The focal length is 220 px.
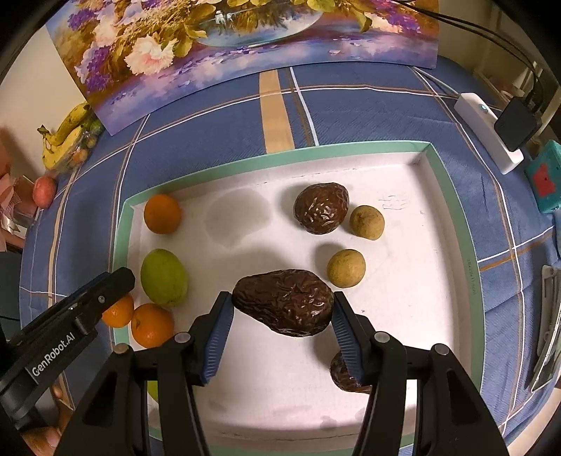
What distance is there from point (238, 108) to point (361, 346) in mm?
256

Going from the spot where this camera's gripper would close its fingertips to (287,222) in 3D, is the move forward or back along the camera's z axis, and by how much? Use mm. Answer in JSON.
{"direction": "forward", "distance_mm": 39}

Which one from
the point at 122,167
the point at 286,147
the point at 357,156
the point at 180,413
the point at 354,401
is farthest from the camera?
the point at 122,167

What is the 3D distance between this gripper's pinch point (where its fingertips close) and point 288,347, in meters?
0.043

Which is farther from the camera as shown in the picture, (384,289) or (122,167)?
(122,167)

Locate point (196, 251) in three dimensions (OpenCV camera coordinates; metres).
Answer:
(-0.071, 0.009, 0.176)

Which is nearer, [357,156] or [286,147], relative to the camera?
[357,156]

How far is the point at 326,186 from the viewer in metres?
0.145

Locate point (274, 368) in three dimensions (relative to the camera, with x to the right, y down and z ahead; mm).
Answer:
(-4, 94, 140)

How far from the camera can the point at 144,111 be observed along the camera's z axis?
0.259 metres

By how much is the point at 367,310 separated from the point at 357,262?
4.0cm

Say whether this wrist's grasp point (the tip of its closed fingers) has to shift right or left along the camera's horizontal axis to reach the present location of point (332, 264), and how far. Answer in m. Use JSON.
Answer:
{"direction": "right", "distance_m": 0.034}

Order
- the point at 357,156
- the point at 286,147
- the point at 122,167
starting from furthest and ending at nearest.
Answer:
the point at 122,167, the point at 286,147, the point at 357,156

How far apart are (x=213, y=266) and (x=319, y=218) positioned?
93 mm

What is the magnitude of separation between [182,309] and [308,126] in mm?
203

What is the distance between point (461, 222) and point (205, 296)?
0.212 meters

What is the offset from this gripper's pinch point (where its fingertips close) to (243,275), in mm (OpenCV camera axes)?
(-29, -10, 34)

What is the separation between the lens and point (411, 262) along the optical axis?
143 millimetres

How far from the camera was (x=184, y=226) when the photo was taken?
0.184 metres

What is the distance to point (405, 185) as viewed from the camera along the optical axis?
16.0cm

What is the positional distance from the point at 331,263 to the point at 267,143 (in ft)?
0.412

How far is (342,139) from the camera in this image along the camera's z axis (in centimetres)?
17.6

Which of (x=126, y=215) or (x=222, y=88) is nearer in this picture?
(x=126, y=215)

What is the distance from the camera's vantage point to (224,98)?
0.757 feet

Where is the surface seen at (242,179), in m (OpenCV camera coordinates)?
(-0.032, -0.053, 0.178)

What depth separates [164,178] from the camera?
0.673 feet

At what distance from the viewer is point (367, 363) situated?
6.3 centimetres
